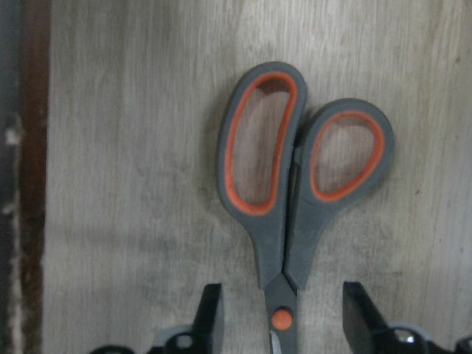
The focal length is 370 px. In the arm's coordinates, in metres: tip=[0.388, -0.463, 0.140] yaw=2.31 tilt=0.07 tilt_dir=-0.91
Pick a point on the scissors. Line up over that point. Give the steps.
Scissors: at (283, 235)
Spot straight below the gripper: (282, 287)
Error right in the image: about 0.001 m
Error up in the image: about 0.026 m
Image right, in the arm's axes = (cos(yaw), sin(yaw)) = (cos(2.31), sin(2.31)) = (-0.674, 0.739)
Image up, in the arm's axes = (-sin(yaw), cos(yaw)) = (-0.739, -0.674)
Move = error right * image right + error up * image up = 0.001 * (-0.674, 0.739) + 0.026 * (-0.739, -0.674) = (-0.020, -0.017) m
New position = tip + move = (0.388, -0.463) + (-0.020, -0.017) = (0.368, -0.480) m
Length of the move = sqrt((-0.020)^2 + (-0.017)^2) = 0.026 m
Lined up already (within 0.02 m)? 0.026 >= 0.02, so no
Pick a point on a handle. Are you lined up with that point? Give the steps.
Handle: at (263, 219)
Spot straight below the gripper: (282, 287)
Error right in the image: about -0.008 m
Error up in the image: about 0.034 m
Image right, in the arm's axes = (cos(yaw), sin(yaw)) = (cos(2.31), sin(2.31)) = (-0.674, 0.739)
Image up, in the arm's axes = (-sin(yaw), cos(yaw)) = (-0.739, -0.674)
Move = error right * image right + error up * image up = -0.008 * (-0.674, 0.739) + 0.034 * (-0.739, -0.674) = (-0.020, -0.029) m
New position = tip + move = (0.388, -0.463) + (-0.020, -0.029) = (0.368, -0.492) m
Length of the move = sqrt((-0.020)^2 + (-0.029)^2) = 0.035 m
Lined up (within 0.02 m)? 0.035 >= 0.02, so no
